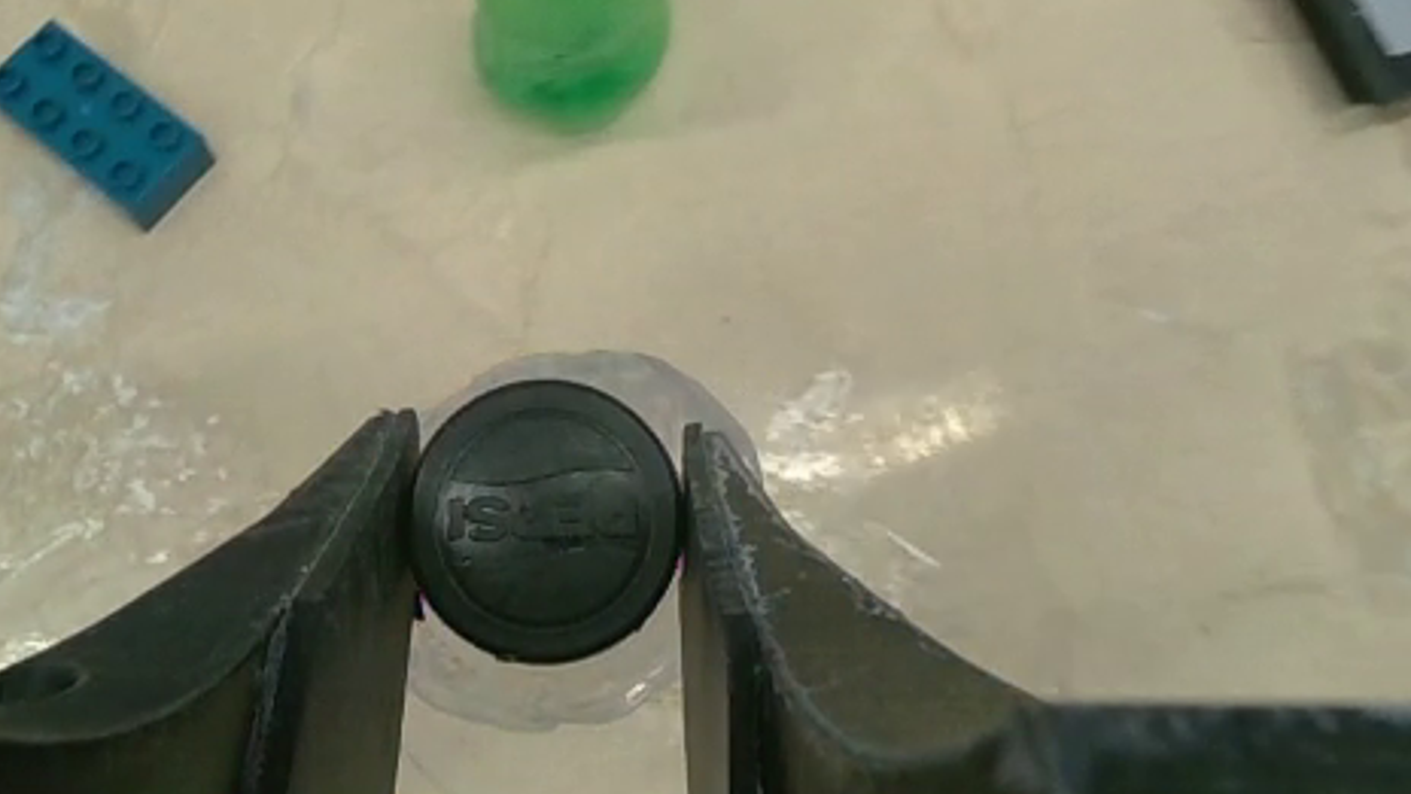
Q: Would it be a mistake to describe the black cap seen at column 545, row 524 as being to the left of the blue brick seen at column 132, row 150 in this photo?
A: yes
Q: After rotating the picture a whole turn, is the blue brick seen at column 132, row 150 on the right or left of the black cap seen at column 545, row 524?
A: left
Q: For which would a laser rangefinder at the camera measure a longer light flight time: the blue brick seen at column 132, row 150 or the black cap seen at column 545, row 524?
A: the blue brick
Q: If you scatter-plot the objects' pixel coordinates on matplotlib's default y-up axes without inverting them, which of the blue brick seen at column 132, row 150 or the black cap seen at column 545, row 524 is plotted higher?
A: the black cap
